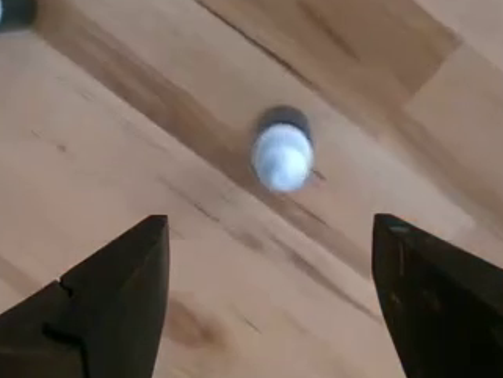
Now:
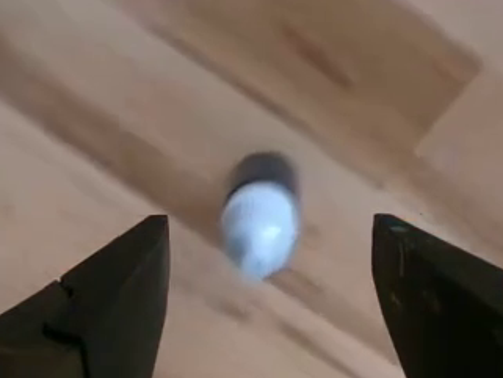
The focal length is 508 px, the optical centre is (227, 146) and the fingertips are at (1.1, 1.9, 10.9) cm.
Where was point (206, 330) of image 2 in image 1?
[226, 257]
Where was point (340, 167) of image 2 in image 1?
[344, 120]
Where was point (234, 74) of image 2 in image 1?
[261, 41]
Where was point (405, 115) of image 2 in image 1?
[397, 77]
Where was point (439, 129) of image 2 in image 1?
[424, 92]
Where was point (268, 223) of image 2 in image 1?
[283, 167]
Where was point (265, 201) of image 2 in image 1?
[281, 149]
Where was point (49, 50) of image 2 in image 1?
[110, 16]
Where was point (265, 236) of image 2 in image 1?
[280, 177]
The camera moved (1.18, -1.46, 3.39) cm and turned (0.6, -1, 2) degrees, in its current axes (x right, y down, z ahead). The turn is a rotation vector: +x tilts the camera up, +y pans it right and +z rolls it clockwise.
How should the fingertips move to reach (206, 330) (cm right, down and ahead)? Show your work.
In image 1: (226, 257)
Lens distortion: small
Corrected for the turn = (226, 257) rotated by (-0.6, 1, -2) degrees = (239, 262)
Parallax in y = 262 − 330 = -68 px
Pixels from centre = 262 − 146 = 116 px
Depth = (focal length × move down − pixels from centre × move ahead) / parallax = (508 × (-1.46) − 116 × 3.39) / (-68) = (-741.68 − 393.24) / (-68) = -1134.92 / (-68) = 16.7 cm
Right of the camera = (x − centre x) × depth / focal length = (206 − 227) × 16.7 / 508 = -0.7 cm
Down from the camera = (y − centre y) × depth / focal length = (330 − 146) × 16.7 / 508 = 6.0 cm
From the fingertips = (right, down, depth) − fingertips = (-0.7, 6.0, 16.7) − (1.1, 1.9, 10.9) = (-1.8, 4.1, 5.8) cm
Would closing now pinch that exact spot? no
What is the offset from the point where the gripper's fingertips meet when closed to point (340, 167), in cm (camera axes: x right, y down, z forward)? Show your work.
In image 1: (344, 120)
Lens distortion: small
Corrected for the turn = (344, 120) rotated by (-0.6, 1, -2) degrees = (352, 121)
Parallax in y = 121 − 167 = -46 px
Pixels from centre = 121 − 146 = -25 px
Depth = (focal length × move down − pixels from centre × move ahead) / parallax = (508 × (-1.46) − (-25) × 3.39) / (-46) = (-741.68 − (-84.75)) / (-46) = -656.93 / (-46) = 14.3 cm
Right of the camera = (x − centre x) × depth / focal length = (340 − 227) × 14.3 / 508 = 3.2 cm
Down from the camera = (y − centre y) × depth / focal length = (167 − 146) × 14.3 / 508 = 0.6 cm
From the fingertips = (right, down, depth) − fingertips = (3.2, 0.6, 14.3) − (1.1, 1.9, 10.9) = (2.1, -1.3, 3.4) cm
Would closing now pinch that exact spot? no
